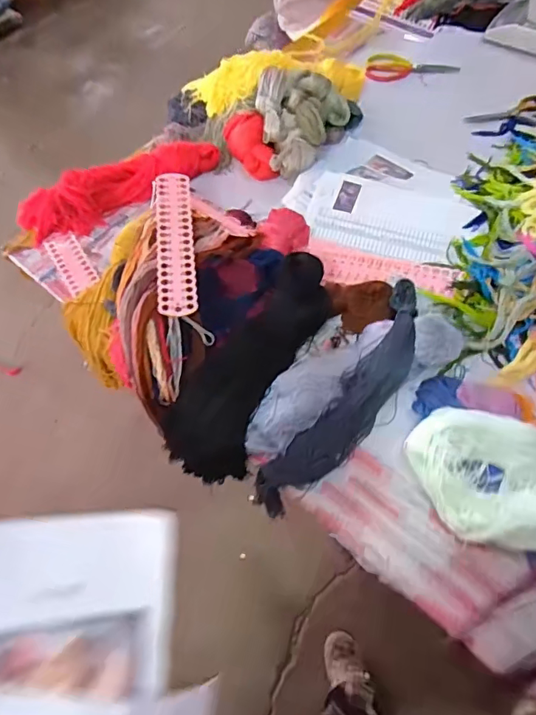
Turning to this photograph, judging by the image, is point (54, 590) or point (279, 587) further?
point (279, 587)

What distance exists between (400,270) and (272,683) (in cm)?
91.9

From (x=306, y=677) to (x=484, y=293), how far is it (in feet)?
2.894

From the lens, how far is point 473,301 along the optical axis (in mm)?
769

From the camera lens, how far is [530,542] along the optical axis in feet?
1.870

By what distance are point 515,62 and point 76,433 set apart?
152.4 centimetres

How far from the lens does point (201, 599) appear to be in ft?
3.533

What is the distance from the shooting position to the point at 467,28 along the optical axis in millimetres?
1145

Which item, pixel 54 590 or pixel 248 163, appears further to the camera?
pixel 248 163

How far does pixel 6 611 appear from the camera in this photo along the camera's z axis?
0.611 feet

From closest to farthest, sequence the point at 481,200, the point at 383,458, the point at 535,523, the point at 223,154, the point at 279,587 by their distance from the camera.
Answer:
the point at 535,523 < the point at 383,458 < the point at 481,200 < the point at 223,154 < the point at 279,587

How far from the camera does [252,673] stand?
104.2cm

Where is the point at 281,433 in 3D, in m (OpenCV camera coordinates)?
(0.018, 0.107, 0.663)

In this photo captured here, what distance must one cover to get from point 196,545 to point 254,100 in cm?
98.3

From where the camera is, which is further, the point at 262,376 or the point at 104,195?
the point at 104,195

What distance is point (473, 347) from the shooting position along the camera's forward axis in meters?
0.751

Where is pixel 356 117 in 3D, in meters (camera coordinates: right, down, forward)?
(0.188, -0.510, 1.004)

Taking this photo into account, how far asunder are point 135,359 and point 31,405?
94.9cm

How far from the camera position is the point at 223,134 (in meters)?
0.974

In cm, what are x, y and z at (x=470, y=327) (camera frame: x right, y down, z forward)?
(32.4, -4.8, 75.8)

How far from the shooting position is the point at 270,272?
79.0 centimetres

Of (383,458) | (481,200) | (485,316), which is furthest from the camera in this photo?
(481,200)

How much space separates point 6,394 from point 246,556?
3.001ft
